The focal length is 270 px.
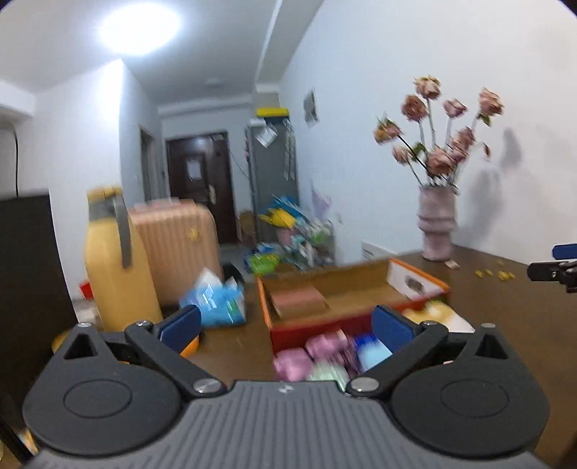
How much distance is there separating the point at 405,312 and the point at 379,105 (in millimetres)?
1279

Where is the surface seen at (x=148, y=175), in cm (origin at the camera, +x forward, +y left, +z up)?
(367.8, 213.2, 100.8)

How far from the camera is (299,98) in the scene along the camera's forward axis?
2666 mm

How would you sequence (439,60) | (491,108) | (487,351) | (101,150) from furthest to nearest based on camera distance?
(101,150) → (439,60) → (491,108) → (487,351)

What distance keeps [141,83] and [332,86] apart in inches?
110.44

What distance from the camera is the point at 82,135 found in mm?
2164

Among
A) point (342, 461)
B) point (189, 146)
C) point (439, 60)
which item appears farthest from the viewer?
point (189, 146)

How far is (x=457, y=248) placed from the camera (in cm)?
87.9

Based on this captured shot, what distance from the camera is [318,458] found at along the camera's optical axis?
0.121 ft

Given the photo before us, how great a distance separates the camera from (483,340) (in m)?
0.072

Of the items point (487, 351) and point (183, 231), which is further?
point (183, 231)

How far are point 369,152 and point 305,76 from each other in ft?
4.636

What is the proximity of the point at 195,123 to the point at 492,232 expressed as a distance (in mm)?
4907

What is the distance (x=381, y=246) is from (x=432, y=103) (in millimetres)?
911

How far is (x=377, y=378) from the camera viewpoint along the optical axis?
0.062 metres

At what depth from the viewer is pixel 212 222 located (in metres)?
0.643

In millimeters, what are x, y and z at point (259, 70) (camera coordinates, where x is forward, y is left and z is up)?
(3000, 367, 2236)

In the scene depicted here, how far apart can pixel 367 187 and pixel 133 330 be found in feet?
5.564

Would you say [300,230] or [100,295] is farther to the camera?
[300,230]

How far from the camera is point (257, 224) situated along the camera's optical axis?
10.961 feet

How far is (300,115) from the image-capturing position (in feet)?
8.960

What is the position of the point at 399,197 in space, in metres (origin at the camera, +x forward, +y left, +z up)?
(1.322, -0.591, 0.231)

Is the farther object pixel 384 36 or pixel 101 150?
pixel 101 150
